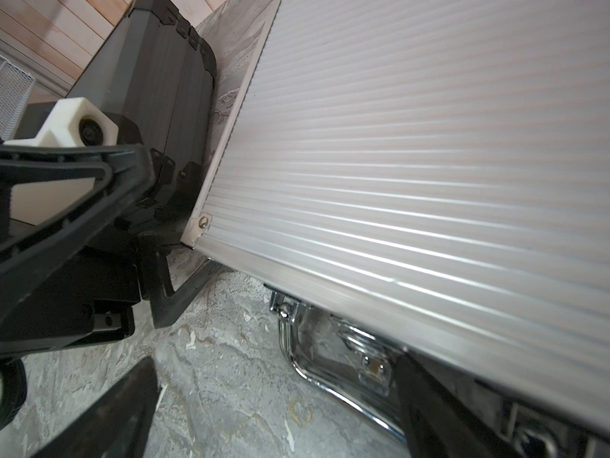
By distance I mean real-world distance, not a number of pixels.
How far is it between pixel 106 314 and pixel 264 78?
0.553ft

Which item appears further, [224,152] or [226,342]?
[226,342]

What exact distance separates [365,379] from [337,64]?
0.14 m

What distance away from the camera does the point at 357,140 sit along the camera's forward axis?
0.10 m

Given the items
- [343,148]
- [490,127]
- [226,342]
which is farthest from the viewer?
[226,342]

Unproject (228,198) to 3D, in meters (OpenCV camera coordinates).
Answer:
(-0.042, -0.015, 0.133)

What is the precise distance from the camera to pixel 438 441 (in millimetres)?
84

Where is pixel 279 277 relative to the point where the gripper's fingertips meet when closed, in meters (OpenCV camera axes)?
(-0.001, -0.032, 0.006)

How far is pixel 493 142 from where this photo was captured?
7.9cm

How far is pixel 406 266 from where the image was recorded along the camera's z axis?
80mm

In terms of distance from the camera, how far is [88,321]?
12.9cm

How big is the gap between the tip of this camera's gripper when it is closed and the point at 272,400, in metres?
0.08

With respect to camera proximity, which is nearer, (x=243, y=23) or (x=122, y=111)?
(x=122, y=111)

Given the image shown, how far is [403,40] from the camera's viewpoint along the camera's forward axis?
0.351 ft

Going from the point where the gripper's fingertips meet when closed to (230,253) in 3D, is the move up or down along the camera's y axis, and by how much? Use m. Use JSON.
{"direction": "up", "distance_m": 0.039}

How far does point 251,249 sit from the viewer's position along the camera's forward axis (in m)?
0.11

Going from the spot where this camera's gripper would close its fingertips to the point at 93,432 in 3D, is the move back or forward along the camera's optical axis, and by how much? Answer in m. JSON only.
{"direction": "back", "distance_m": 0.041}

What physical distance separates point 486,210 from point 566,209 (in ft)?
0.05

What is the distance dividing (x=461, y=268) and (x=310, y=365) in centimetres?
10.7

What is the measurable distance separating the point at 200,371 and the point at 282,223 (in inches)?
5.86

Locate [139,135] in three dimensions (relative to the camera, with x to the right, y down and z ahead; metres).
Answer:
(-0.140, -0.074, 0.201)

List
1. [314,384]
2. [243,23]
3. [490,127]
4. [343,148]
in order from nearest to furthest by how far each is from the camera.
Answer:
[490,127]
[343,148]
[314,384]
[243,23]

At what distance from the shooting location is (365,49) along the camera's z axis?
11.6 cm

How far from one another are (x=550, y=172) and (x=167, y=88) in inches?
11.06

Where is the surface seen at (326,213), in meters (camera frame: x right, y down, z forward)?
(0.008, -0.005, 0.100)

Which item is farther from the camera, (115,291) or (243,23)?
(243,23)

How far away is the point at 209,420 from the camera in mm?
172
